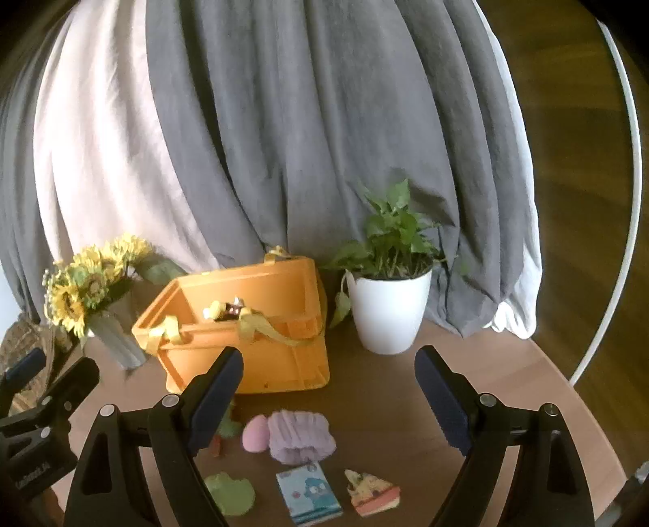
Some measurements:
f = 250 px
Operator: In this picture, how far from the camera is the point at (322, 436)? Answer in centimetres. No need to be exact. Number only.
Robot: 25
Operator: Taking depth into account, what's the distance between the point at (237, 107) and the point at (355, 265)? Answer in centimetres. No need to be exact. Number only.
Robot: 34
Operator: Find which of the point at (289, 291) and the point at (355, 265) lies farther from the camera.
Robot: point at (289, 291)
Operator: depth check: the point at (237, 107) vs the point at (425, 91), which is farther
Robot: point at (237, 107)
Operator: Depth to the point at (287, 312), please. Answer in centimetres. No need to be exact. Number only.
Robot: 48
